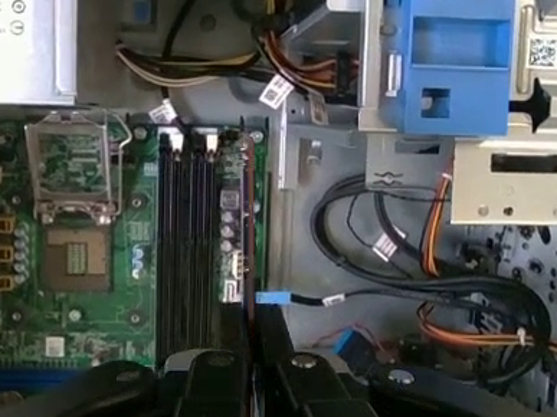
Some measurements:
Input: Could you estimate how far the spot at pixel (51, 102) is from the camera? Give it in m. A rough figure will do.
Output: The camera sees the spot at pixel (51, 102) at a depth of 0.20 metres.
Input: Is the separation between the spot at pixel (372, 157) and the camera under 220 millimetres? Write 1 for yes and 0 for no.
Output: 0
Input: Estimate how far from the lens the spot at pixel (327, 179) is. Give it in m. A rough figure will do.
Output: The spot at pixel (327, 179) has a depth from the camera of 0.38 metres.
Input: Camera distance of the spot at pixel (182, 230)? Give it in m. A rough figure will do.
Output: The distance between the lens and the spot at pixel (182, 230) is 0.35 metres.
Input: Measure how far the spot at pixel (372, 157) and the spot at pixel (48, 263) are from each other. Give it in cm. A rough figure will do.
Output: The spot at pixel (372, 157) and the spot at pixel (48, 263) are 21 centimetres apart.
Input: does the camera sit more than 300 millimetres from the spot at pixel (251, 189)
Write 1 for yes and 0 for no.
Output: 1
